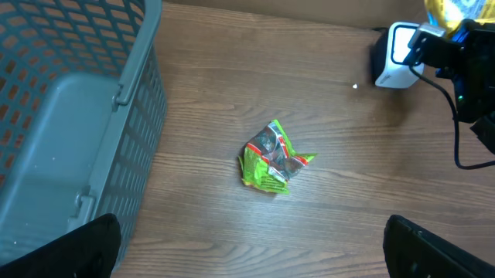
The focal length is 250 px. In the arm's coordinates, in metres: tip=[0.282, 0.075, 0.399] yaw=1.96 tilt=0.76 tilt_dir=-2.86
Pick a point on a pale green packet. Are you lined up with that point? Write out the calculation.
Pale green packet: at (272, 162)
Going straight down, the gripper lands at: (225, 219)
Gap right in the picture: about 0.085 m
Gap up in the picture: about 0.107 m
Picture right, in the arm's axes = (cos(yaw), sin(yaw)) = (cos(1.96), sin(1.96)) = (-0.379, 0.925)
Picture up, in the arm's axes = (-sin(yaw), cos(yaw)) = (-0.925, -0.379)
Move = gap right * picture right + gap up * picture up = 0.085 * (-0.379, 0.925) + 0.107 * (-0.925, -0.379) = (-0.131, 0.038) m
New position = tip + move = (0.282, 0.075) + (-0.131, 0.038) = (0.151, 0.113) m
Distance to move = sqrt((-0.131)^2 + 0.038^2) = 0.136 m
Lined up (within 0.02 m)? 0.136 >= 0.02, so no
